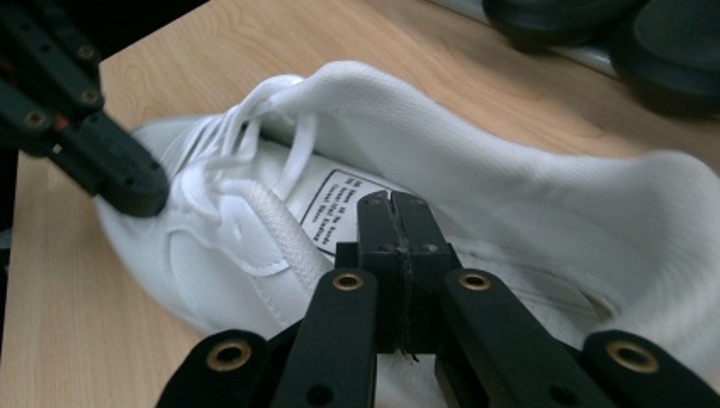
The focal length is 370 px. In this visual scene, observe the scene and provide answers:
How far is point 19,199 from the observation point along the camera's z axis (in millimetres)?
300

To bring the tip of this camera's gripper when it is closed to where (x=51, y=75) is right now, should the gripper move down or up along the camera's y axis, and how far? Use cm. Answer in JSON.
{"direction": "up", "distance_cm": 5.5}

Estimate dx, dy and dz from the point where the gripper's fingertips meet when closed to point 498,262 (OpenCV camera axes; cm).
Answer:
(4.9, 1.8, 4.2)

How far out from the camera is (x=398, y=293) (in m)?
0.080

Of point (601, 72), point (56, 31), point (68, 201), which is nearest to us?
point (56, 31)

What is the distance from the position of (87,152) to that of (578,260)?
18.3cm

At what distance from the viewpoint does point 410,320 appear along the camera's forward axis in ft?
0.261

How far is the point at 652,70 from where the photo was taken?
169 millimetres

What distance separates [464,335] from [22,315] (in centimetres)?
28.6

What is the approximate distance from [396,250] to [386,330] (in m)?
0.017

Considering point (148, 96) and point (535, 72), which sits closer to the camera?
point (535, 72)

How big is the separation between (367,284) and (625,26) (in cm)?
20.8

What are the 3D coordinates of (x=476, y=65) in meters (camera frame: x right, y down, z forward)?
(0.080, -0.094, 0.251)

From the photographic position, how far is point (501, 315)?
62mm

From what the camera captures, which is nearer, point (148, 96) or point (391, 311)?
point (391, 311)

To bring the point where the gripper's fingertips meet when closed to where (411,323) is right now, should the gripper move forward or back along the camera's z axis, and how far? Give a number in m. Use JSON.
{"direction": "back", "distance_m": 0.033}

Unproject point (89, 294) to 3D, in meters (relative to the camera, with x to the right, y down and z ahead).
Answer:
(-0.166, 0.056, 0.225)

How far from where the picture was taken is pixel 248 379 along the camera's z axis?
0.168 ft

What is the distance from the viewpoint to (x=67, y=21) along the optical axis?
15.3cm

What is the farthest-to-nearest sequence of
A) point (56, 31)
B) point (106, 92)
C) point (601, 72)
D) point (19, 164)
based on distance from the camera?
point (106, 92)
point (19, 164)
point (601, 72)
point (56, 31)

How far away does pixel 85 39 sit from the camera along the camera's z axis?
15.3 centimetres

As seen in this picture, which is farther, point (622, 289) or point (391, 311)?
point (622, 289)

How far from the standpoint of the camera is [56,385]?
19.5 cm

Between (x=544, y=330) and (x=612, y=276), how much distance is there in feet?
0.290

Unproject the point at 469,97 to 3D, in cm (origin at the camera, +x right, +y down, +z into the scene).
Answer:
(7.0, -6.8, 23.5)

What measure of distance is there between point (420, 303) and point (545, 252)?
8.7cm

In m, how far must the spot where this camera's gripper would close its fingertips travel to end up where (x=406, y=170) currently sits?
0.041
